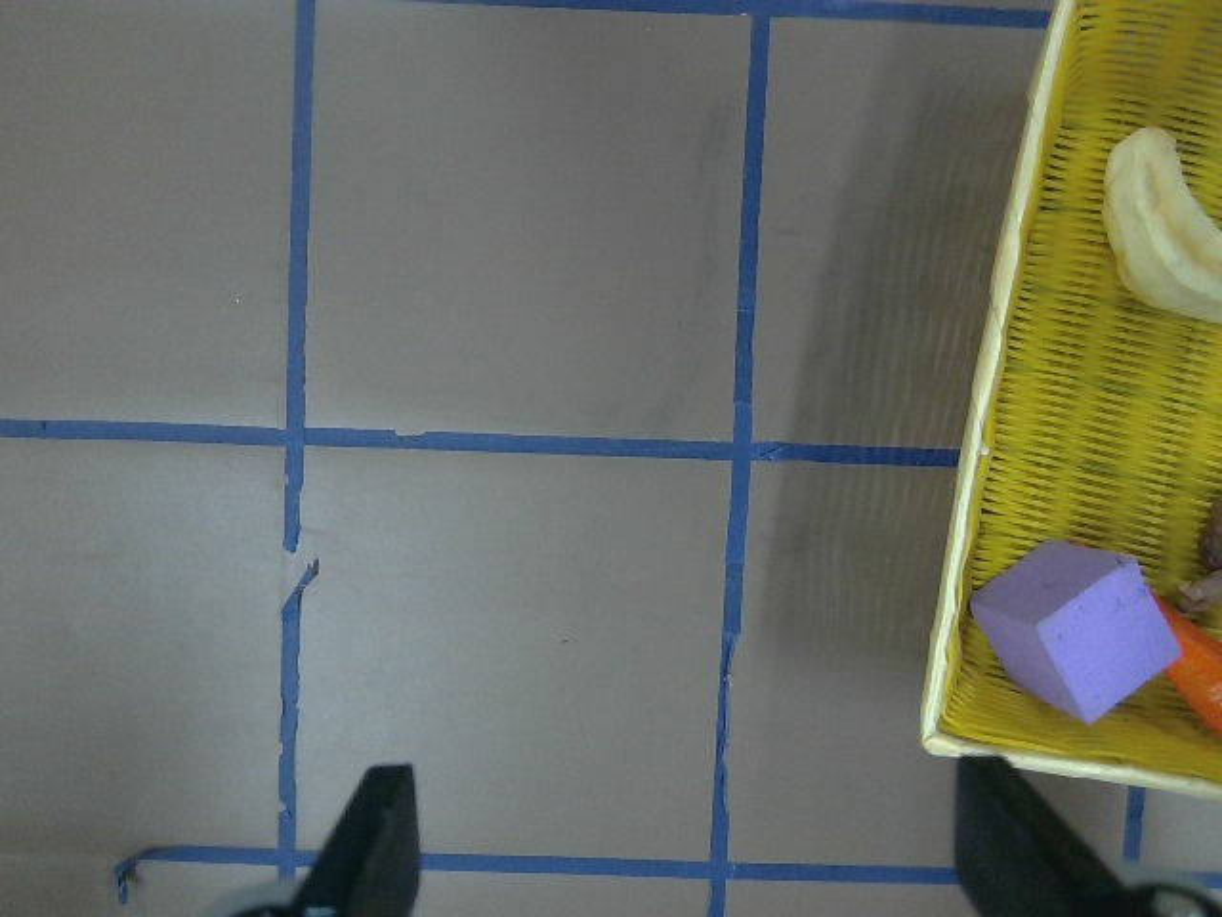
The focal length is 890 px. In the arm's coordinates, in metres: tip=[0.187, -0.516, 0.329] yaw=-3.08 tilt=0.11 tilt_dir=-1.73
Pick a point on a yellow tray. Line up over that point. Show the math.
Yellow tray: at (1093, 440)
Going straight down, the gripper lands at: (629, 565)
Error right in the picture ≈ 0.254 m
Error up in the picture ≈ 0.063 m
Picture right, in the arm's axes = (cos(yaw), sin(yaw)) = (cos(-3.08), sin(-3.08)) = (-0.998, -0.062)
Picture up, in the arm's axes = (-sin(yaw), cos(yaw)) = (0.062, -0.998)
Move = error right · picture right + error up · picture up = 0.254 · (-0.998, -0.062) + 0.063 · (0.062, -0.998) = (-0.250, -0.079) m
New position = tip + move = (0.187, -0.516) + (-0.250, -0.079) = (-0.063, -0.595) m
Length of the move = √((-0.250)² + (-0.079)²) = 0.262 m
Already lined up (within 0.02 m)? 0.262 ≥ 0.02, so no
